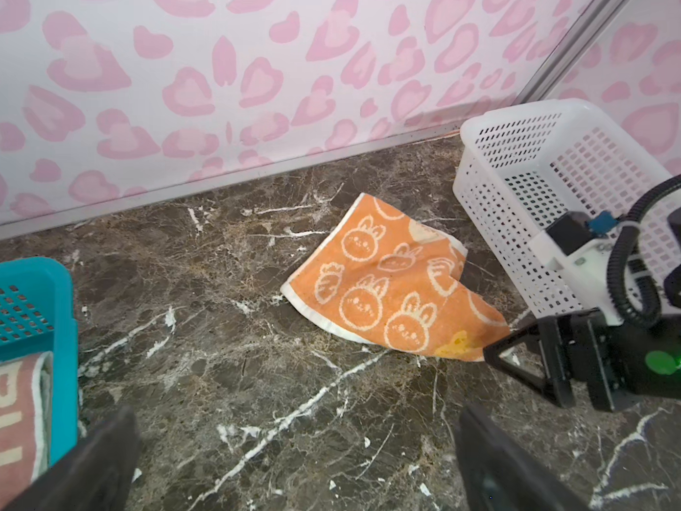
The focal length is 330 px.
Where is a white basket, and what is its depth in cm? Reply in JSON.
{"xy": [552, 159], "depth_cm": 56.2}
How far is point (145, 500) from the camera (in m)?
0.305
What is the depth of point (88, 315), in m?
0.377
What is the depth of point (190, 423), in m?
0.339
